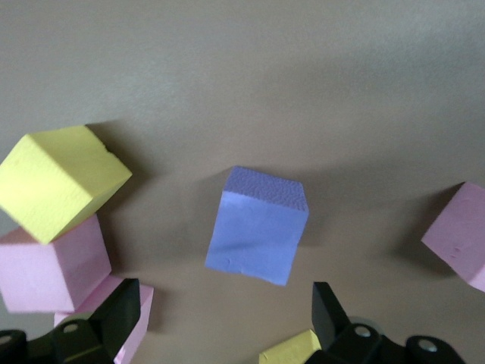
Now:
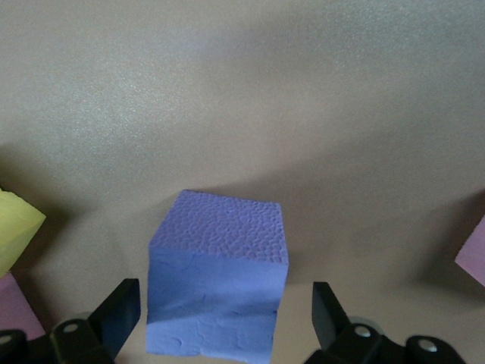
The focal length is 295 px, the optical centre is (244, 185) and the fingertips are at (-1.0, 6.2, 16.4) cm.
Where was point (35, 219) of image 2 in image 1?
[124, 175]
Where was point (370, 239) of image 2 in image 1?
[362, 216]
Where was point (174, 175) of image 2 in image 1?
[229, 155]
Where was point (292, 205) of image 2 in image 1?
[310, 185]
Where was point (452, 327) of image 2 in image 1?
[417, 294]
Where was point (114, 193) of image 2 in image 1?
[184, 163]
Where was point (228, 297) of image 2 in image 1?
[266, 232]
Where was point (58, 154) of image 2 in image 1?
[150, 131]
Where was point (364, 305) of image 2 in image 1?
[353, 268]
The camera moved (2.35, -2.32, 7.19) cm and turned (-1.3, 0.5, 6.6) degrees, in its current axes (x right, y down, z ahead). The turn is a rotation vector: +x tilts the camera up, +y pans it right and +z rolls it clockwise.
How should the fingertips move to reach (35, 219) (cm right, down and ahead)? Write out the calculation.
Same point in image 1: (124, 175)
Lens distortion: small
Corrected for the turn = (124, 175) rotated by (1.3, -0.5, -6.6) degrees = (120, 182)
Shift in x = 120 − 35 = 85 px
Pixels from centre = 120 − 244 = -124 px
Depth = (focal length × move right − pixels from centre × move ahead) / shift = (295 × 2.35 − (-124) × 7.19) / 85 = (693.25 − (-891.56)) / 85 = 1584.81 / 85 = 18.6 cm
Right of the camera ≈ -13.4 cm
Down from the camera ≈ 2.2 cm
From the fingertips = (right, down, depth) − fingertips = (-13.4, 2.2, 18.6) − (-1.0, 6.2, 16.4) = (-12.4, -4.0, 2.2) cm
Between the fingers? no
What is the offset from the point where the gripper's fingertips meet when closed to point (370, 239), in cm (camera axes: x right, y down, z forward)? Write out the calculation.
Same point in image 1: (362, 216)
Lens distortion: small
Corrected for the turn = (362, 216) rotated by (1.3, -0.5, -6.6) degrees = (361, 196)
Shift in y = 196 − 239 = -43 px
Pixels from centre = 196 − 185 = 11 px
Depth = (focal length × move down − pixels from centre × move ahead) / shift = (295 × (-2.32) − 11 × 7.19) / (-43) = (-684.4 − 79.09) / (-43) = -763.49 / (-43) = 17.8 cm
Right of the camera = (x − centre x) × depth / focal length = (370 − 244) × 17.8 / 295 = 7.6 cm
Down from the camera = (y − centre y) × depth / focal length = (239 − 185) × 17.8 / 295 = 3.3 cm
From the fingertips = (right, down, depth) − fingertips = (7.6, 3.3, 17.8) − (-1.0, 6.2, 16.4) = (8.6, -2.9, 1.4) cm
Between the fingers? no
